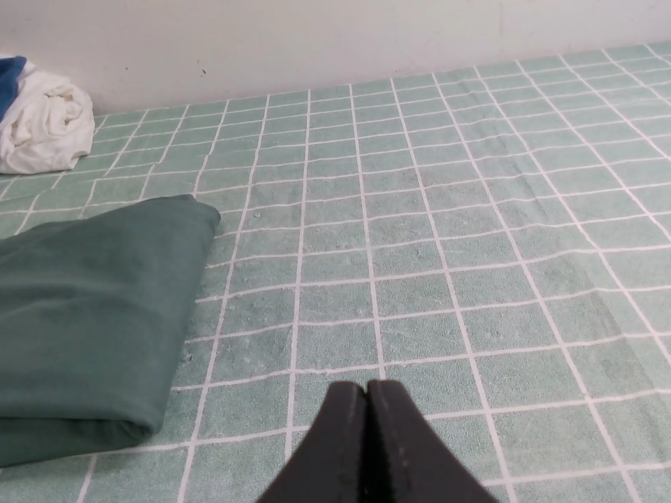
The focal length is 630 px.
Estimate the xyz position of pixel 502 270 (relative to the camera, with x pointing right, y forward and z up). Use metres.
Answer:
(0.107, 0.402, -0.012)

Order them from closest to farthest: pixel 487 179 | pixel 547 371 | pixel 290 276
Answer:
pixel 547 371 < pixel 290 276 < pixel 487 179

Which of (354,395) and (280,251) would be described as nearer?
(354,395)

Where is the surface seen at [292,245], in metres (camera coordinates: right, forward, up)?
(-0.031, 0.459, 0.004)

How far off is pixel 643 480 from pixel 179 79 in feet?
2.14

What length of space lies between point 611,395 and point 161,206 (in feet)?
1.02

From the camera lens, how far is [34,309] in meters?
0.35

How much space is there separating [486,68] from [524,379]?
1.667ft

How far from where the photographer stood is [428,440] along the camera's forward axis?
0.297 ft

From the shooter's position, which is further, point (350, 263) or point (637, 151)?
point (637, 151)

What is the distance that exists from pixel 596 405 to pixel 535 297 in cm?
8.8

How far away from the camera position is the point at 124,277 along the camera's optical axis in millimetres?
372

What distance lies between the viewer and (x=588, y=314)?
35.5cm

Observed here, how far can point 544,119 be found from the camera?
59.4 cm

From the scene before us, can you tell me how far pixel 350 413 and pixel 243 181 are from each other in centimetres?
47.5

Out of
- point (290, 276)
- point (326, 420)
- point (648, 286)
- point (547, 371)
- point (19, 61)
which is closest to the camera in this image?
point (326, 420)

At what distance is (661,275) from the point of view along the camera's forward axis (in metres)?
0.38

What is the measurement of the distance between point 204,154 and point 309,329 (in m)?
0.30

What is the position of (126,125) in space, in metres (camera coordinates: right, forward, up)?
(-0.232, 0.715, 0.141)

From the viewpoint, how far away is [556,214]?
0.45 m

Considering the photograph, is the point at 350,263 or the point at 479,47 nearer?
the point at 350,263

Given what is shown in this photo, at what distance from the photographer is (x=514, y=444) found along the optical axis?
288mm

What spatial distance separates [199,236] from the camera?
0.44 metres
